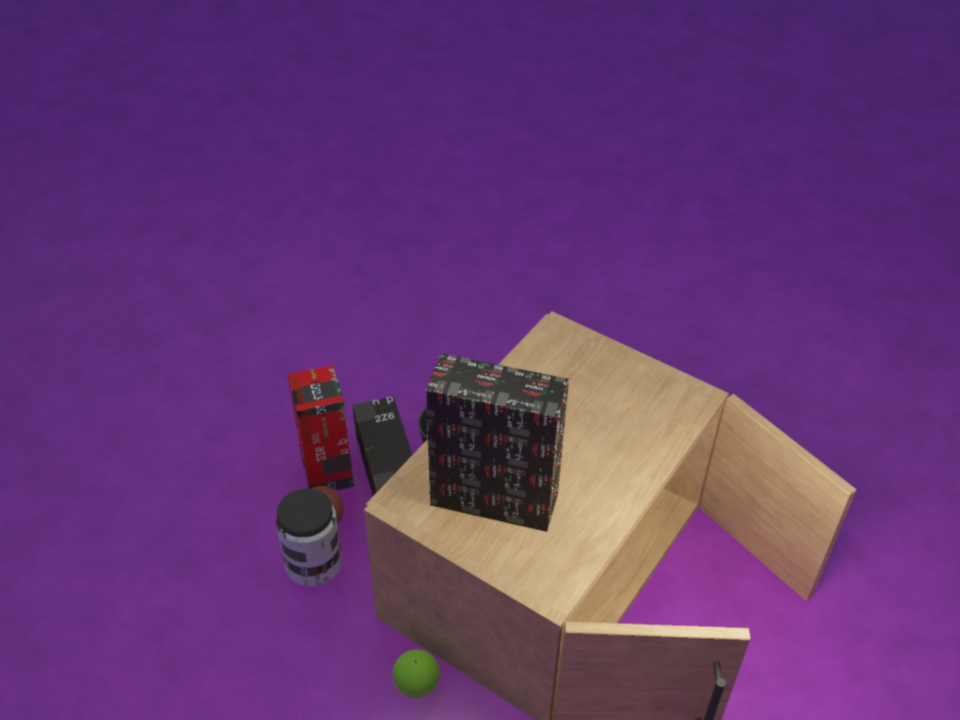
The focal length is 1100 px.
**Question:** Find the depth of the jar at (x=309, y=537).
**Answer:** Estimated at 1.49 m.

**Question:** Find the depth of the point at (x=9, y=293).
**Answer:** Estimated at 2.00 m.

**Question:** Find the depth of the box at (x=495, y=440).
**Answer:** Estimated at 1.24 m.

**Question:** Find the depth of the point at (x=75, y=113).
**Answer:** Estimated at 2.41 m.

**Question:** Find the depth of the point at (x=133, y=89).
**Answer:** Estimated at 2.48 m.

